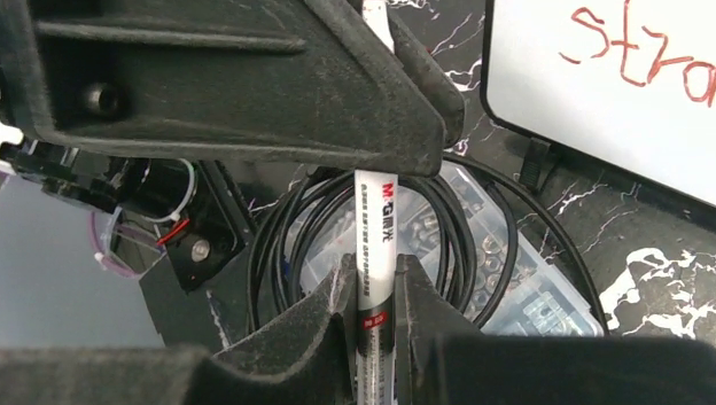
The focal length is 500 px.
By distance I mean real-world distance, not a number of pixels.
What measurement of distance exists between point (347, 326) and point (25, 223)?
2.131ft

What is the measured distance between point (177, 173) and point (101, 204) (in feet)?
0.227

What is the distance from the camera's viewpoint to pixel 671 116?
241mm

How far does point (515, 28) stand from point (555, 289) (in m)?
0.150

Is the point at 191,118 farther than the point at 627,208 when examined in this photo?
No

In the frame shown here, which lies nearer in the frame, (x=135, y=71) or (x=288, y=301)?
(x=135, y=71)

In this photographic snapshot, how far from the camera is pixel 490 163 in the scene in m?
0.349

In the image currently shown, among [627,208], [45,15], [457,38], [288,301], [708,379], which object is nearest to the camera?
[708,379]

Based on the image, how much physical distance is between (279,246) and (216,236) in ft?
0.416

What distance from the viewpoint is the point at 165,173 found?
45.2 cm

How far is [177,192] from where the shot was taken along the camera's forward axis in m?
0.461

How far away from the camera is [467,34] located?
1.299 feet

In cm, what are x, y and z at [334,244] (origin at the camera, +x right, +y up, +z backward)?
(-1.5, -2.9, -34.0)

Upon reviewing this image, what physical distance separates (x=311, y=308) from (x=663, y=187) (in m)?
0.246

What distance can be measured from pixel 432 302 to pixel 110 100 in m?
0.081

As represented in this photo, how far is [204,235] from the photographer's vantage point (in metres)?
0.459

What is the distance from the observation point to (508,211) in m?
0.280

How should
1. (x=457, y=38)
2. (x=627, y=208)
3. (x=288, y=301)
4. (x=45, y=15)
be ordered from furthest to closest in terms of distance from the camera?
(x=457, y=38) > (x=288, y=301) > (x=627, y=208) > (x=45, y=15)

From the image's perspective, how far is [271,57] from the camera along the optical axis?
0.329ft

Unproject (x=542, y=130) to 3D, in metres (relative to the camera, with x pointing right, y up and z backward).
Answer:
(0.117, 0.046, -0.305)

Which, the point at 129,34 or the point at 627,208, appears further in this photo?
the point at 627,208

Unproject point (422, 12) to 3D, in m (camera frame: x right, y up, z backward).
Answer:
(0.057, 0.165, -0.427)

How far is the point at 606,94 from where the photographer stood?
0.261 meters
